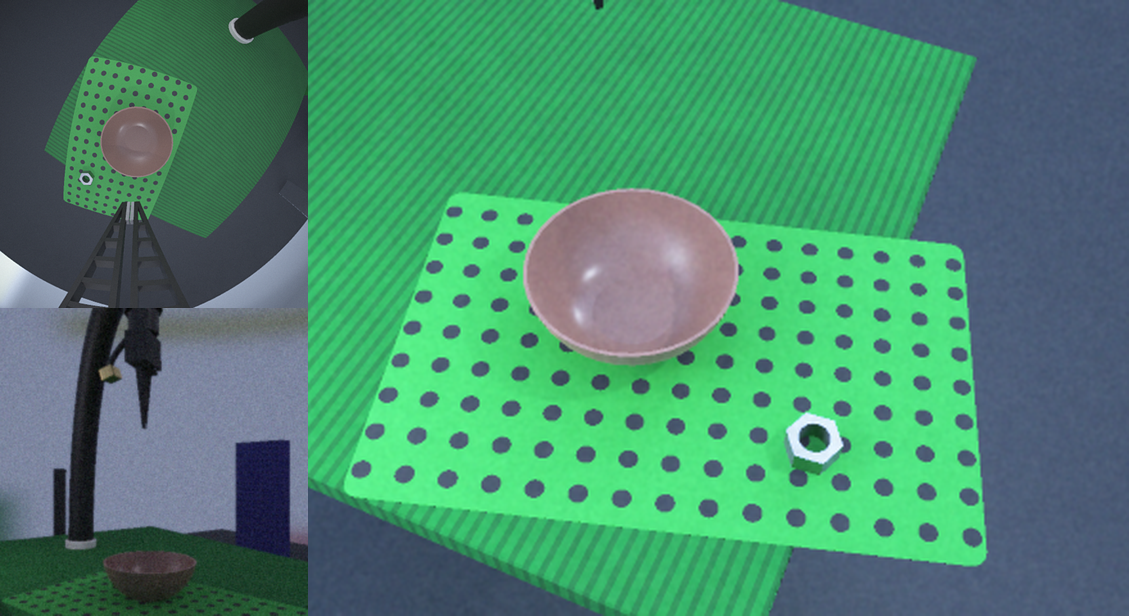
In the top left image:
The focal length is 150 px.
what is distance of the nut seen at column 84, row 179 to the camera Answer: 42.7 centimeters
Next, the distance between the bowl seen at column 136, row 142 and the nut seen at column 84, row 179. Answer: 19.8 centimeters
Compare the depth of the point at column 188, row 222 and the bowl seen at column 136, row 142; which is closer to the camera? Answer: The bowl seen at column 136, row 142
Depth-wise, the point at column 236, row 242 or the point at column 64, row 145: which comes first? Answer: The point at column 64, row 145
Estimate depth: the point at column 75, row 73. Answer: 106.3 centimeters
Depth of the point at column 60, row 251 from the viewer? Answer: 172.0 centimeters
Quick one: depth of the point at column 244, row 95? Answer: 39.4 centimeters
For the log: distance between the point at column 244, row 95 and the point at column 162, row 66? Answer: 26.3 centimeters
